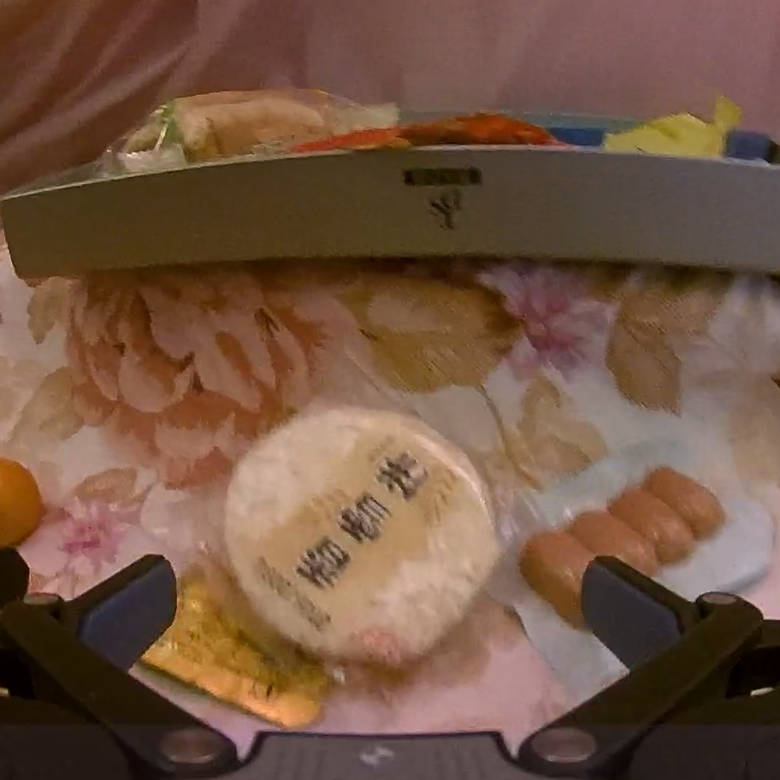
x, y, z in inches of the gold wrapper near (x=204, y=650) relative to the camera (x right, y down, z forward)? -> -1.9, 2.6, 6.3
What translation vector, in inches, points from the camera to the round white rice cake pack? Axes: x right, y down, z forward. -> -0.2, 1.2, 6.3
